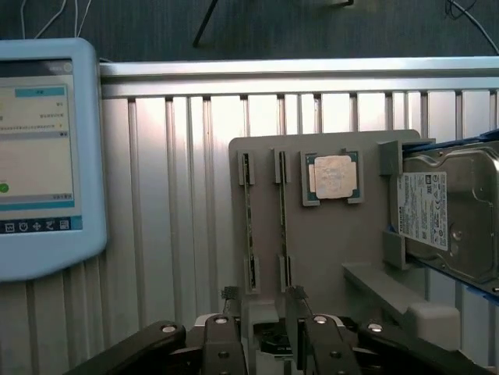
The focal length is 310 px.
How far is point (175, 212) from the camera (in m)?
0.331
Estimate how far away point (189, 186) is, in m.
0.331
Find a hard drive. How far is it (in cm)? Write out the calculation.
Location: (444, 197)
Edges: (444, 145), (444, 273)
Size in the image = 273 − 145 = 128 px
Real size ≈ 10.3 cm
Depth = focal length × real size ÷ size in the image = 310 × 10.3 ÷ 128 = 24.9 cm
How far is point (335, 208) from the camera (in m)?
0.328
